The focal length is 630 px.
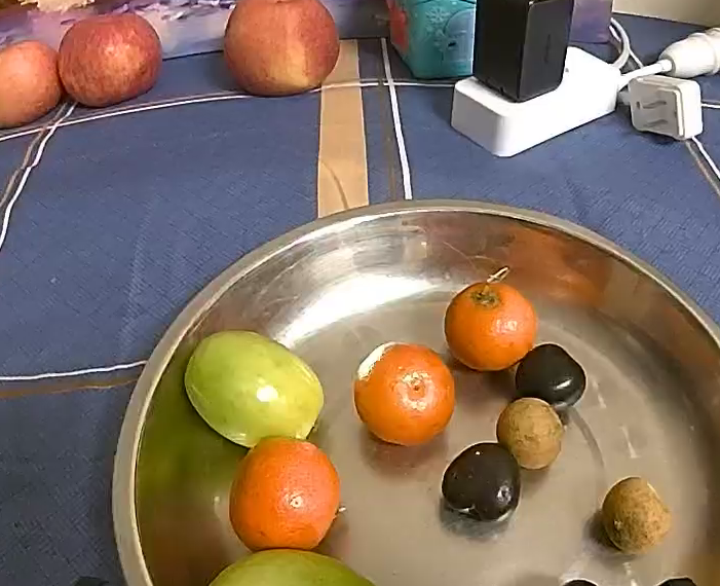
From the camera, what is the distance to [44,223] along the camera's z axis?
33.1 centimetres

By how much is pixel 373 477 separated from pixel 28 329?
0.604 feet

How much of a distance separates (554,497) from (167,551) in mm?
136

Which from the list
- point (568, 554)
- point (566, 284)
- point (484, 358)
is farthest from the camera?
point (566, 284)

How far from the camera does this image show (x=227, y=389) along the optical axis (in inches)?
8.25

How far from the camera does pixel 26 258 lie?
0.313 meters

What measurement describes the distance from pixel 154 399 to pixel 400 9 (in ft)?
1.022

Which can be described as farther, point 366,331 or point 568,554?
point 366,331

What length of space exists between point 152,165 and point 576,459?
0.927 feet

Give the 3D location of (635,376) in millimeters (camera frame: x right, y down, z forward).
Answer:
(113, 31, 239)

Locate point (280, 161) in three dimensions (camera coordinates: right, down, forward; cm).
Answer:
(-4.4, -7.4, 34.6)

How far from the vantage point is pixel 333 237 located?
26.6 centimetres

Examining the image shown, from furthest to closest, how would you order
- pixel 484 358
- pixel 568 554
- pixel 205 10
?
pixel 205 10 → pixel 484 358 → pixel 568 554

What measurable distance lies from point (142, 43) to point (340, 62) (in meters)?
0.142

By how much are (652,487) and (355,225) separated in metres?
0.158

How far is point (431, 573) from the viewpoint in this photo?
194 millimetres

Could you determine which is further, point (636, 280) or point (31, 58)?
point (31, 58)

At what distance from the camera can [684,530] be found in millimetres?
193

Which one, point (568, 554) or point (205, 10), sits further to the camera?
point (205, 10)

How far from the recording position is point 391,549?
201mm

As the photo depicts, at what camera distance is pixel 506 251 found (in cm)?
27.0

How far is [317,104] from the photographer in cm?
39.2

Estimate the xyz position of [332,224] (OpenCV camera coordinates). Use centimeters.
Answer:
(-1.2, -2.9, 26.6)
